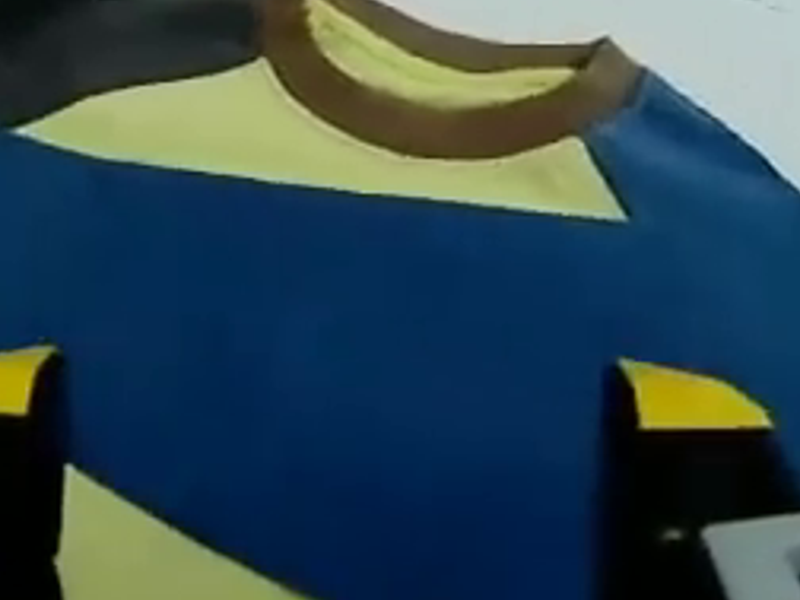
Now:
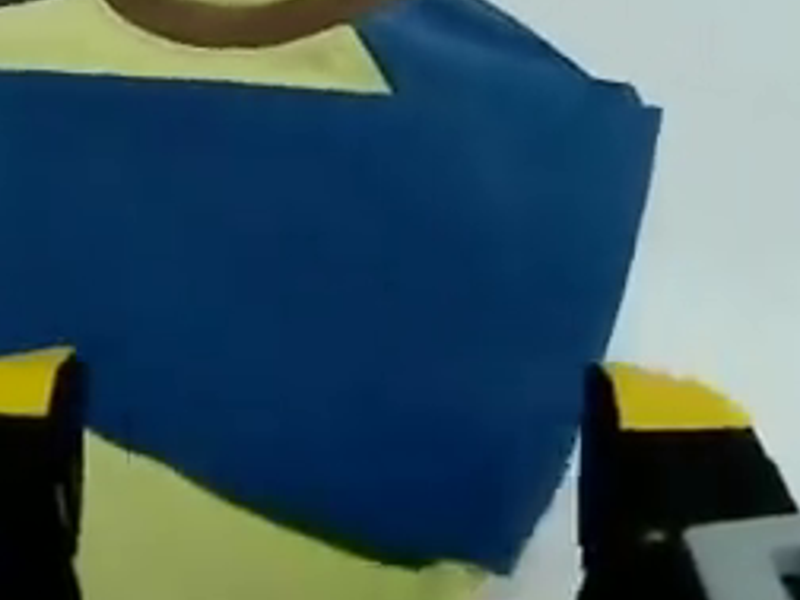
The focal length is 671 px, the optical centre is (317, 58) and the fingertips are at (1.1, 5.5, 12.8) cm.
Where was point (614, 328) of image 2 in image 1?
out of view
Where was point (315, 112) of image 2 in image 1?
[543, 240]
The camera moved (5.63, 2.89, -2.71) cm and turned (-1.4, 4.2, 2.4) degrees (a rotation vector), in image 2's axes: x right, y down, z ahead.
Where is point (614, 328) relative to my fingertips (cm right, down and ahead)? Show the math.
Same point in image 1: out of view, so can't triangulate
Estimated depth ~ 15.9 cm
Right of the camera ~ 8.1 cm
Down from the camera ~ 7.3 cm
From the fingertips = (right, down, depth) - fingertips = (8.1, 7.3, 15.9) - (1.1, 5.5, 12.8) = (7.0, 1.8, 3.1) cm
Between the fingers? no
